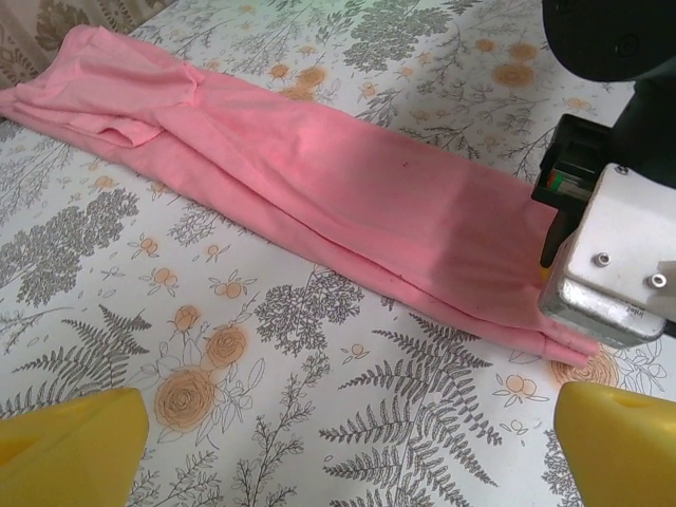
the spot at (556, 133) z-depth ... 22.6 cm
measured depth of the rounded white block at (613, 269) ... 15.9 cm
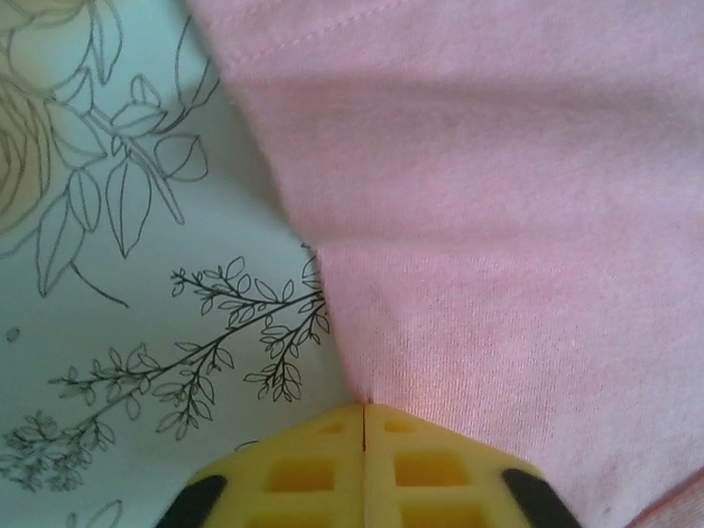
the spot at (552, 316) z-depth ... 9.2 cm
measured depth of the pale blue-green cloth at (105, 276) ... 8.3 cm
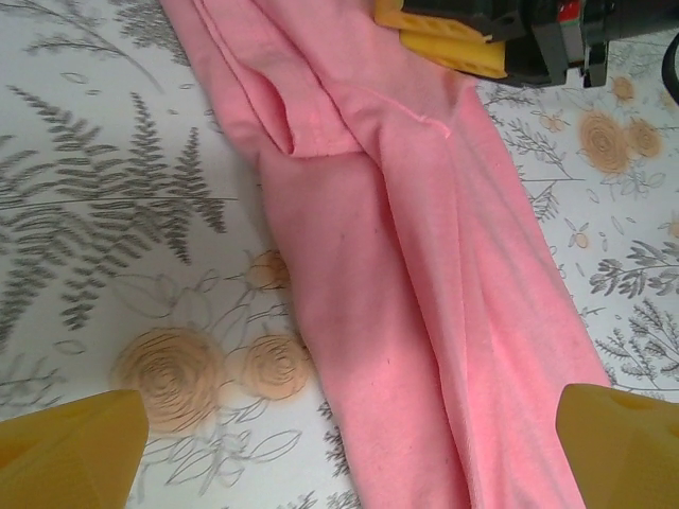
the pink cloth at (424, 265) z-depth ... 17.9 cm
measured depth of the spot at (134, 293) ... 15.8 cm
